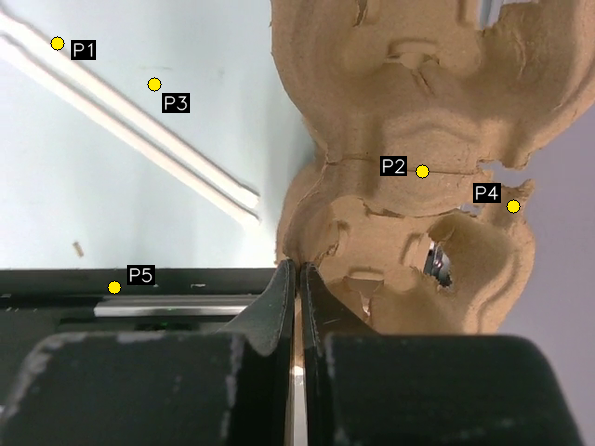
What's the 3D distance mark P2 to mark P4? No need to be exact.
41 mm.
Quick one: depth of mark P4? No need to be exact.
136 mm.
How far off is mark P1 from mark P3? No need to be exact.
72 mm.
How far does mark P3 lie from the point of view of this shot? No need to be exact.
282 mm.
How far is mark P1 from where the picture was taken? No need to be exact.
266 mm.
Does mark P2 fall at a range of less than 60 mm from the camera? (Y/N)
N.
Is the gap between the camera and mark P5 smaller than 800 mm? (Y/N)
Y.
